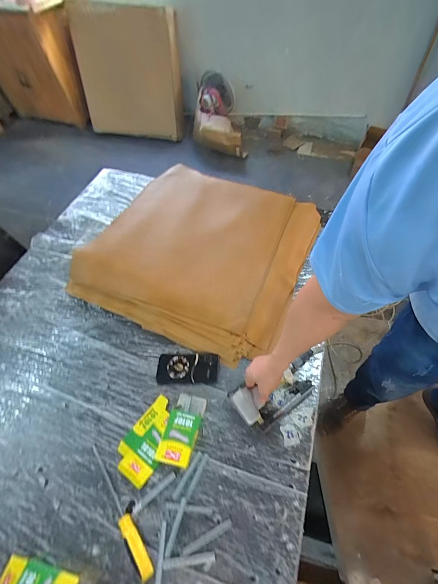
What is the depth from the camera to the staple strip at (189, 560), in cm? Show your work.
Edge pixels: (163, 563), (215, 558)
Real size across the line of sight ≈ 10.6 cm
Apparent size = √((215 - 163)² + (563 - 558)²) = 52 px
Focal length ≈ 280 px
Distance from the camera = focal length × real size / apparent size = 280 × 10.6 / 52 = 57.1 cm
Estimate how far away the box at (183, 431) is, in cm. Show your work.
Edge pixels: (193, 395), (170, 465)
Real size across the line of sight ≈ 17.9 cm
Apparent size = √((193 - 170)² + (465 - 395)²) = 74 px
Distance from the camera = focal length × real size / apparent size = 280 × 17.9 / 74 = 67.7 cm
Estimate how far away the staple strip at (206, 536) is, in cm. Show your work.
Edge pixels: (181, 556), (231, 522)
Real size across the line of sight ≈ 12.6 cm
Apparent size = √((231 - 181)² + (556 - 522)²) = 60 px
Distance from the camera = focal length × real size / apparent size = 280 × 12.6 / 60 = 58.8 cm
